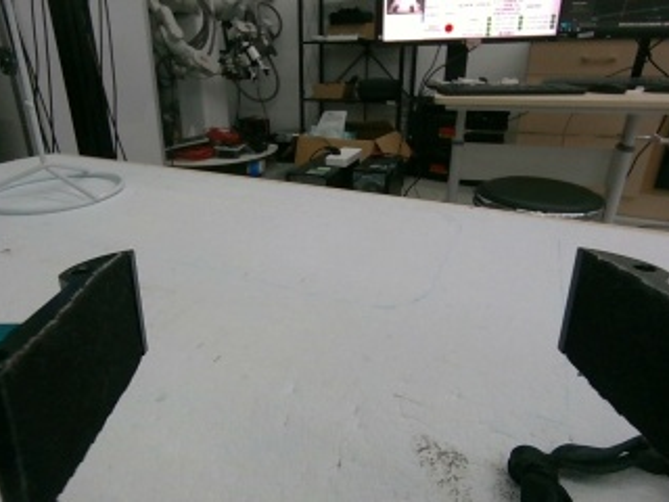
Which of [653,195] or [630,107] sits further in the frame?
[653,195]

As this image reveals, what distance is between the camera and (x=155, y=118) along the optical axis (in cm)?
250.6

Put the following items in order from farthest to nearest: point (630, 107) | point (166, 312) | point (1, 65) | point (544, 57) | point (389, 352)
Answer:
point (544, 57)
point (1, 65)
point (630, 107)
point (166, 312)
point (389, 352)

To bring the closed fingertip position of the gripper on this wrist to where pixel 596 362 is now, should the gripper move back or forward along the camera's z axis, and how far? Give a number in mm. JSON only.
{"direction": "back", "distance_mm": 24}

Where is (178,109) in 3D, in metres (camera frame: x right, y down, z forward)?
(-1.105, -0.999, 3.136)

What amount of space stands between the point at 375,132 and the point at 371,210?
2583mm

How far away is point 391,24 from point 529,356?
1665 millimetres

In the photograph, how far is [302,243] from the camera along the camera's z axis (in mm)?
340

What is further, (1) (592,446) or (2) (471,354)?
(2) (471,354)

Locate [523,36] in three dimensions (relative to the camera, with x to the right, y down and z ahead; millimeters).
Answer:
(649, -741, 1608)

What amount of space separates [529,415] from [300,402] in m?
0.092

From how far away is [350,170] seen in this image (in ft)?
6.053

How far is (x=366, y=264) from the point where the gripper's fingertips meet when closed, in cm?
19.8

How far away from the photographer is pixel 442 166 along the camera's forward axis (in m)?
2.816

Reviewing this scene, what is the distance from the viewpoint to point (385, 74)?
3.298 metres

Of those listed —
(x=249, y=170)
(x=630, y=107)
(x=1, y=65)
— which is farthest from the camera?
(x=249, y=170)

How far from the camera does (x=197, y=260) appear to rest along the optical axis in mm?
309

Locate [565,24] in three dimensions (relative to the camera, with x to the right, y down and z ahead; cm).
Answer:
(78.7, -77.7, 160.4)

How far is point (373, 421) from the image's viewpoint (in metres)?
0.180

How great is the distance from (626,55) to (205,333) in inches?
95.38

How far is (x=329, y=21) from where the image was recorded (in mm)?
3252

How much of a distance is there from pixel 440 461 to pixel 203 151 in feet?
10.255

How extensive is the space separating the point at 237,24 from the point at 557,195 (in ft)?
9.060

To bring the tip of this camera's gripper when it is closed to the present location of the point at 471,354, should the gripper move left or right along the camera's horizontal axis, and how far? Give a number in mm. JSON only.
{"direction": "right", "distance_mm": 64}

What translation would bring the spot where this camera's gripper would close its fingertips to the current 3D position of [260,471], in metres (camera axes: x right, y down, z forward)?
(-0.027, 0.070, 0.043)

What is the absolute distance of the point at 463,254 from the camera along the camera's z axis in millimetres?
326
